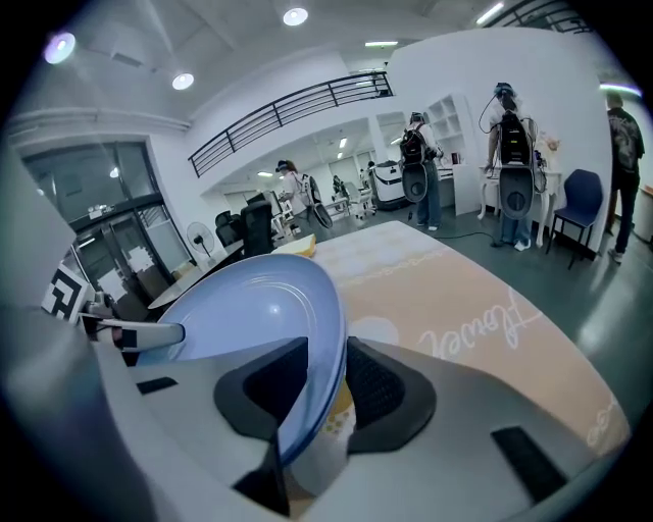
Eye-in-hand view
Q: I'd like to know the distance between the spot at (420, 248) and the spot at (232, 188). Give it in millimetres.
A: 6497 mm
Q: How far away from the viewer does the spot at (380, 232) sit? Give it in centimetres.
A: 38.7 cm
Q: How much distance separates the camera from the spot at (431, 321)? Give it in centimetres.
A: 14.5 cm
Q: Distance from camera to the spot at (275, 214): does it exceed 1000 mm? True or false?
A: true
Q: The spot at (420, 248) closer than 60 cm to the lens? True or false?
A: true
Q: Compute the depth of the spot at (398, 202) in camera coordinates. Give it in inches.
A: 120.6 in
